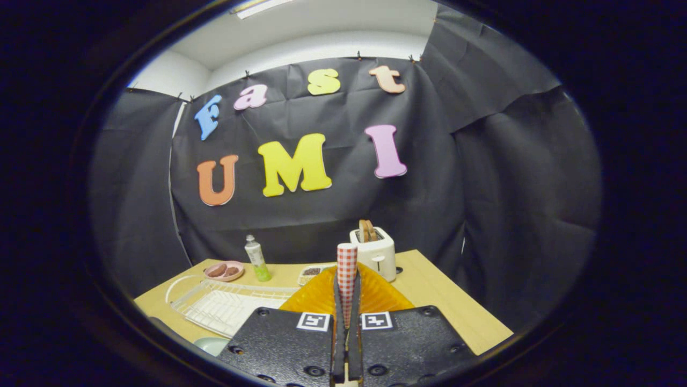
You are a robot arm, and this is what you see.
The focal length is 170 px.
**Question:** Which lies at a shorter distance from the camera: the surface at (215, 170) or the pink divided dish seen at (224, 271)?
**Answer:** It's the pink divided dish seen at (224, 271).

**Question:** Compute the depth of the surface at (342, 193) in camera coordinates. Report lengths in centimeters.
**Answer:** The camera is 82.4 cm from the surface at (342, 193).

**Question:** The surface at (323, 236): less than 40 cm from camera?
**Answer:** No.

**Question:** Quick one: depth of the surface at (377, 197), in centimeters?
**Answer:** I'd say 82.7 cm.

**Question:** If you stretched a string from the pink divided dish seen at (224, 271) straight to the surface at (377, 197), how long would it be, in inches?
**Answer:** roughly 34.6 in

